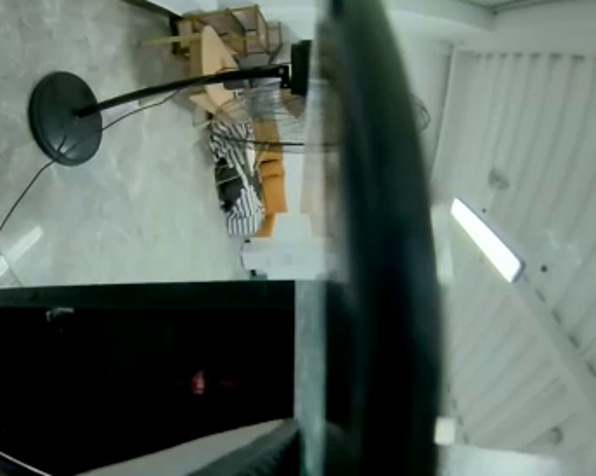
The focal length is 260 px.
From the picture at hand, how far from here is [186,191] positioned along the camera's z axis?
226.4cm

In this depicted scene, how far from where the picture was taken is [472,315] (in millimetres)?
2829

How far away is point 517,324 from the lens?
2.050m

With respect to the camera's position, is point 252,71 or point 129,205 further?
point 129,205

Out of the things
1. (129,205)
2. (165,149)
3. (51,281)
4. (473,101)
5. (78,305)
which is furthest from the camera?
(473,101)

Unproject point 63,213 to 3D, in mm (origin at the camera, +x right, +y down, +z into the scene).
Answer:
(-1053, -160, 965)

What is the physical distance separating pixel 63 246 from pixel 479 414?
4.056 meters

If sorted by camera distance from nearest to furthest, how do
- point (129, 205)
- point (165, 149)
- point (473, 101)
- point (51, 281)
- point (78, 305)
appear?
point (78, 305), point (51, 281), point (129, 205), point (165, 149), point (473, 101)

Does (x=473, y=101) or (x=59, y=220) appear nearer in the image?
(x=59, y=220)

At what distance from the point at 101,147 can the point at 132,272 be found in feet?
2.440

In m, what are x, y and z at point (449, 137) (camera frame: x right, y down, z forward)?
(2.068, -1.458, 3.362)

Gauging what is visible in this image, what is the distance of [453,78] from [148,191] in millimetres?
3732

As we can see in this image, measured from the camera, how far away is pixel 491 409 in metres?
2.125

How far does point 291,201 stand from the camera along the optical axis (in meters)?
3.877

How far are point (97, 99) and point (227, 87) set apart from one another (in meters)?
0.983

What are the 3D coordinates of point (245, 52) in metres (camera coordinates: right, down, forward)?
(-0.534, -1.981, 2.562)

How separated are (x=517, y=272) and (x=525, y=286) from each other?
497mm

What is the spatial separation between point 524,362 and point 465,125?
9.635 feet

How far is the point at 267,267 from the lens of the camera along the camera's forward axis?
3.961m

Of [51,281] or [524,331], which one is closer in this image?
[51,281]

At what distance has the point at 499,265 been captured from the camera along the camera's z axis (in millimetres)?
1910

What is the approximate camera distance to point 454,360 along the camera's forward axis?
305.8cm

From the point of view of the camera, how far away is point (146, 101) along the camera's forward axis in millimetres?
1631
